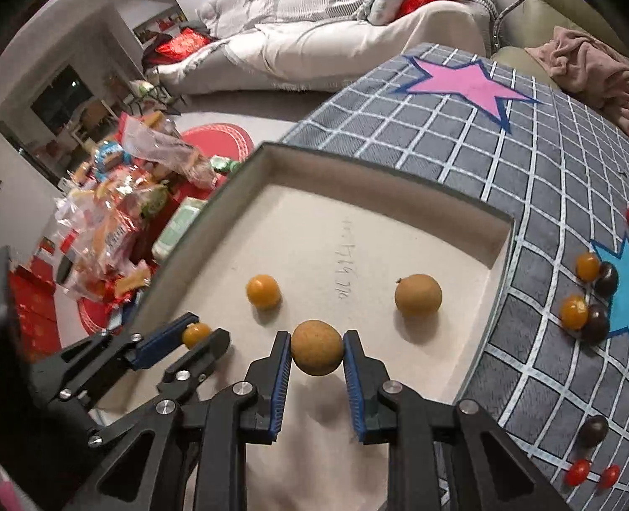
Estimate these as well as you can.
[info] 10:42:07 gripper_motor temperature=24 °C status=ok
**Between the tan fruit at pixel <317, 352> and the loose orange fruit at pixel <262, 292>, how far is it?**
They're about 6.4cm apart.

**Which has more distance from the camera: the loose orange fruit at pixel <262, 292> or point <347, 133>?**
Point <347, 133> is more distant.

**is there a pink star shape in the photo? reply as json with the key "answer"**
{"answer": "yes"}

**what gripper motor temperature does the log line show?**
24 °C

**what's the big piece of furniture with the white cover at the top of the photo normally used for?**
sitting or lounging

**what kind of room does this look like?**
a living room

